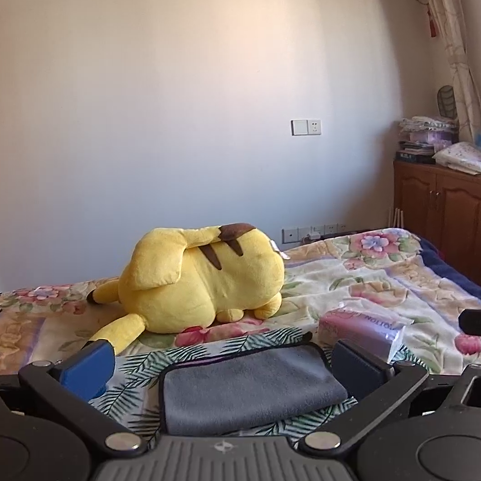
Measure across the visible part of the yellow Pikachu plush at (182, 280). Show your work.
Physical size ≈ 22.2 cm
Edge pixels: (170, 228), (194, 326)
Apparent size = √((194 − 170)² + (326 − 228)²) = 101 px
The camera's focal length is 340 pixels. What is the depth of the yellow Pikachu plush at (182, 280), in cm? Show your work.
Distance = focal length × physical size / apparent size = 340 × 22.2 / 101 = 74.7 cm
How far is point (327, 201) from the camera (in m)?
1.832
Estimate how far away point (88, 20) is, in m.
1.268
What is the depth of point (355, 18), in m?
1.468
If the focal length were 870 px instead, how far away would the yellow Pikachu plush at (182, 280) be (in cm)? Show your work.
Distance = focal length × physical size / apparent size = 870 × 22.2 / 101 = 191.2 cm
